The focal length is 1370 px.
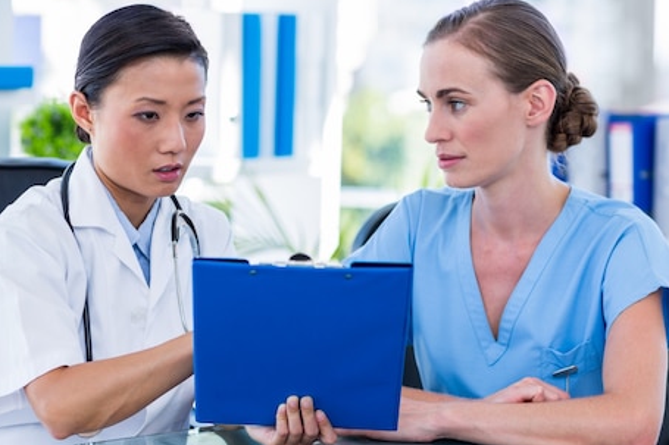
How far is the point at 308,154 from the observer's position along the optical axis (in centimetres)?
332

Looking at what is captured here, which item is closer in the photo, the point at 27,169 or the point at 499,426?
the point at 499,426

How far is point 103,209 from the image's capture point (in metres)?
2.02

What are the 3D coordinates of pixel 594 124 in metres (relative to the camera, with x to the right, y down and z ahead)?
(0.40, -0.15, 2.08)

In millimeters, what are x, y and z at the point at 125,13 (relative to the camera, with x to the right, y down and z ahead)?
(-304, -304, 2002)

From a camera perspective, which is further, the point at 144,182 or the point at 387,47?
the point at 387,47

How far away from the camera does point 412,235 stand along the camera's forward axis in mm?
2139

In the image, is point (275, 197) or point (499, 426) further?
point (275, 197)

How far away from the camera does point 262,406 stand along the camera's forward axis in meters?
1.62

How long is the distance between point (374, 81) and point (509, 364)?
11.2 feet

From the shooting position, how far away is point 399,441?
5.75ft

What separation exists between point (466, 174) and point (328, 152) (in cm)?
142

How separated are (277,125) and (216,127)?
0.14 metres

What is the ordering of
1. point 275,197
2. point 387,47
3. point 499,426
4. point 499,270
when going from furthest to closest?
point 387,47 > point 275,197 > point 499,270 > point 499,426

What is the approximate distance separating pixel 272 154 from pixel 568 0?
173 cm

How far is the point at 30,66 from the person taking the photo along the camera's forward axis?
270 cm

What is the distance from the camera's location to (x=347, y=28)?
505 centimetres

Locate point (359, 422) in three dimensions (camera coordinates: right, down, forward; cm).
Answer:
(3, 24, 163)

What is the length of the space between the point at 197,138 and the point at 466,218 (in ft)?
1.40

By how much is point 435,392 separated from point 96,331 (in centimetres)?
50

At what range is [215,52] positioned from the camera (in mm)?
3192

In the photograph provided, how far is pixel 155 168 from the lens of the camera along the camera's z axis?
78.3 inches

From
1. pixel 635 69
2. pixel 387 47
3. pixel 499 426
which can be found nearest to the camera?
pixel 499 426
